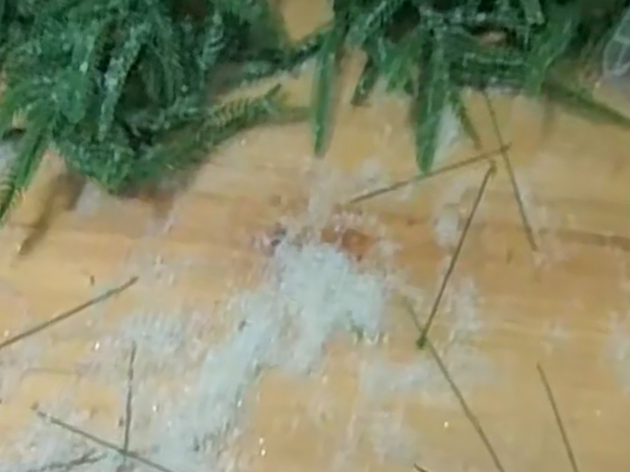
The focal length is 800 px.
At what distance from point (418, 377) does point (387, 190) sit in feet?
0.305

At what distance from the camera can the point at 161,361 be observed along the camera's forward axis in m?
0.345

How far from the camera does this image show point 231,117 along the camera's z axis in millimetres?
388

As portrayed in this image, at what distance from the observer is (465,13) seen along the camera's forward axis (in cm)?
40.5

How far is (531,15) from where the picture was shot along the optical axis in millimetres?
384

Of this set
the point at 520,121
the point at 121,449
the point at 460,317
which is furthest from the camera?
the point at 520,121

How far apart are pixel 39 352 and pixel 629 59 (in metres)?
0.313

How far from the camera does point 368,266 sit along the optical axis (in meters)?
0.368

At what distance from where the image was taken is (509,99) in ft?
1.360

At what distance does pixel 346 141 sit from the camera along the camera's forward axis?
39.6 cm

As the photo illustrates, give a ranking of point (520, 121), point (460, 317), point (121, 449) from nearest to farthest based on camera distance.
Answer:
point (121, 449) → point (460, 317) → point (520, 121)

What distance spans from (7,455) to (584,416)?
0.242m

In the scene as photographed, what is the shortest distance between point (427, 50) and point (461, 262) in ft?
0.348

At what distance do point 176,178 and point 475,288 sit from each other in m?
0.150

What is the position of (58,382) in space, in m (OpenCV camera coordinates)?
(-0.110, 0.063, 0.339)

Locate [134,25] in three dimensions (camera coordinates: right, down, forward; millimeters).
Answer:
(-85, -99, 373)

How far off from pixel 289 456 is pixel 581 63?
0.244 meters

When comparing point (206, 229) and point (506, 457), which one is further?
point (206, 229)

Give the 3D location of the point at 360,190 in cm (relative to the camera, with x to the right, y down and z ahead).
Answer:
(2.2, -2.2, 38.8)

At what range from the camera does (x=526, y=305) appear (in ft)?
1.200

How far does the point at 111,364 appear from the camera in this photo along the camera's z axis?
0.344 meters

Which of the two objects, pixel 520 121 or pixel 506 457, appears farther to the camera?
pixel 520 121

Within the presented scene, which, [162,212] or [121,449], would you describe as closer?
[121,449]
